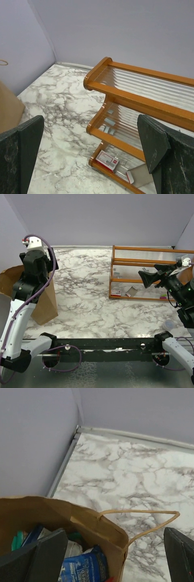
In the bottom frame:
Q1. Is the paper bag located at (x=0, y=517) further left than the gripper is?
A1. yep

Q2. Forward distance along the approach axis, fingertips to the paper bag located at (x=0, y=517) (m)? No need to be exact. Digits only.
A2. 0.11

